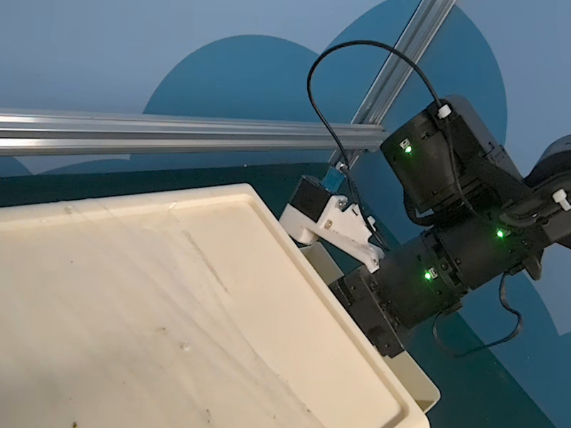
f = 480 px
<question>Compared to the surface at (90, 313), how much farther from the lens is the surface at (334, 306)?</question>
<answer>About 6.0 centimetres.</answer>
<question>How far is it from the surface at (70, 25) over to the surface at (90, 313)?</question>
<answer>roughly 36.5 centimetres</answer>
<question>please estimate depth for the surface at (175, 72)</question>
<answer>58.4 centimetres, roughly.</answer>
